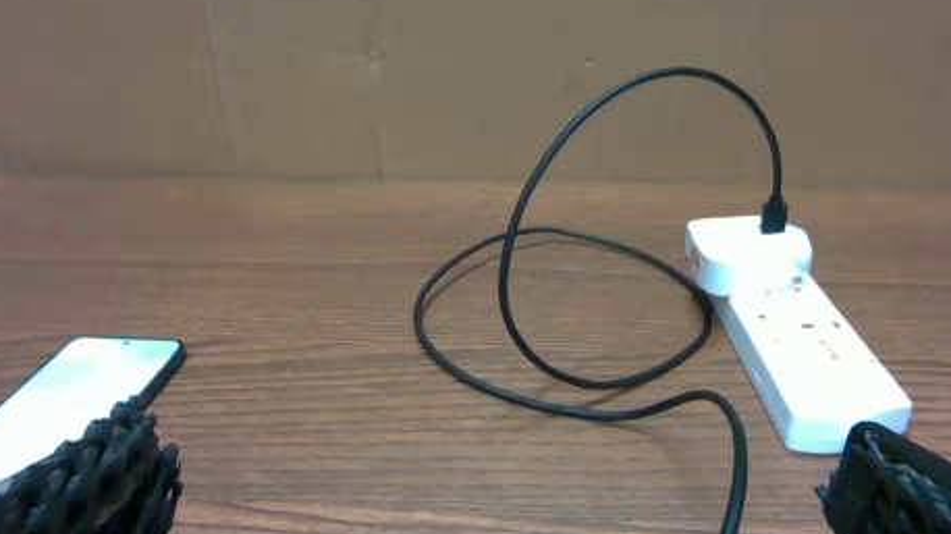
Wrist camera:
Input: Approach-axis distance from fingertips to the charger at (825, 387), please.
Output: 196 mm
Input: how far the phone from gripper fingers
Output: 377 mm
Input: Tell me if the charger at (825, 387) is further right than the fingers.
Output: yes
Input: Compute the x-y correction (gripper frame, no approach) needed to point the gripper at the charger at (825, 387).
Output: 154 mm to the right and 149 mm down
